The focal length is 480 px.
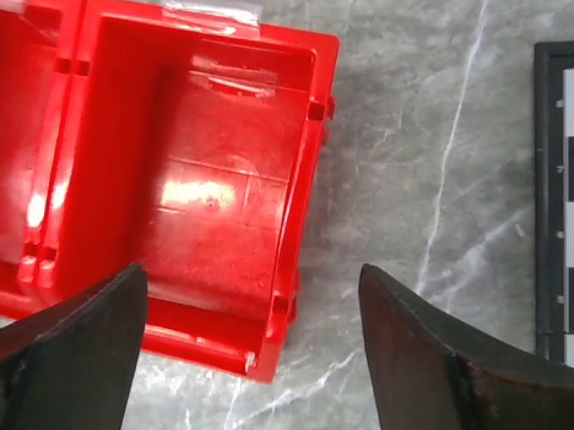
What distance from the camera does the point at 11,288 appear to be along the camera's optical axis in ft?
0.886

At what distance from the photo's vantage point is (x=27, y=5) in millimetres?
220

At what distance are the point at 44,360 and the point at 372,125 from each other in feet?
0.798

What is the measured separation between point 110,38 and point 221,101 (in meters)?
0.082

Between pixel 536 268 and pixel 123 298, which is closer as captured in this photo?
pixel 123 298

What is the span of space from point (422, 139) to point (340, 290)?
10.4 centimetres

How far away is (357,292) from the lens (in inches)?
11.60

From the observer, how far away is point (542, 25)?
282 mm

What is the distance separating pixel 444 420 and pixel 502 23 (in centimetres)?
27.3

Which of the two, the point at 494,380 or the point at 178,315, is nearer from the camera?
the point at 494,380

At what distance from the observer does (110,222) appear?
27.2 centimetres

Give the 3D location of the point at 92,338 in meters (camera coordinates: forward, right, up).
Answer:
(0.100, -0.041, -0.026)

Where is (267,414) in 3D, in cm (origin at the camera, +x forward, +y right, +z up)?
(30.1, -1.2, -12.5)

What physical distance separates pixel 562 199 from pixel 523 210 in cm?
2.5

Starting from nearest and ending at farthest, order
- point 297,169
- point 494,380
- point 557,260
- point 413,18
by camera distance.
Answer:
point 494,380 < point 297,169 < point 557,260 < point 413,18

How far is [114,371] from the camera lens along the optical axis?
0.115 meters

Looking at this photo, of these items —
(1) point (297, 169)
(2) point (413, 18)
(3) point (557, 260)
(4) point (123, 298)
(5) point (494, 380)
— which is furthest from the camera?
(2) point (413, 18)

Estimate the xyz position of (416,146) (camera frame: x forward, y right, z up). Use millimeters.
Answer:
(289, 77, 41)

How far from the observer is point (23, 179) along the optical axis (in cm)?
30.4

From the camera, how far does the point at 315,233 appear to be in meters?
0.295

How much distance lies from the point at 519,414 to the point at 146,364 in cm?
28.7

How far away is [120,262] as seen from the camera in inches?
11.67

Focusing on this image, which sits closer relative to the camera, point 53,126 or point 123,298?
point 123,298
